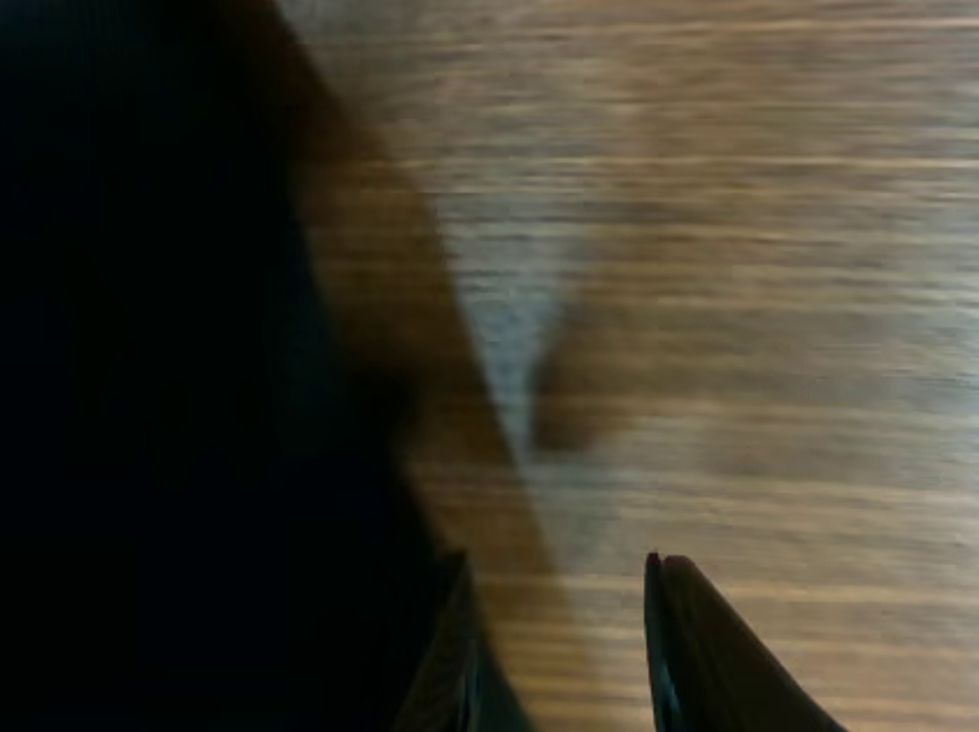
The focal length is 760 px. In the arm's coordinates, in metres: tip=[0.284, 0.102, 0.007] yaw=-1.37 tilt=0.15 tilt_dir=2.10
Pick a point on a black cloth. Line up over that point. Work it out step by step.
Black cloth: pixel (52, 314)
Going straight down, the gripper lands at: (595, 483)
Error right in the picture ≈ -0.071 m
Error up in the picture ≈ 0.030 m
Picture right, in the arm's axes = (cos(yaw), sin(yaw)) = (cos(-1.37), sin(-1.37)) = (0.199, -0.980)
Picture up, in the arm's axes = (-sin(yaw), cos(yaw)) = (0.980, 0.199)
Move = error right · picture right + error up · picture up = -0.071 · (0.199, -0.980) + 0.030 · (0.980, 0.199) = (0.015, 0.076) m
Goal = tip + move = (0.284, 0.102) + (0.015, 0.076) = (0.299, 0.178) m
Length of the move = √(0.015² + 0.076²) = 0.077 m
Lined up already (within 0.02 m)? 0.077 ≥ 0.02, so no
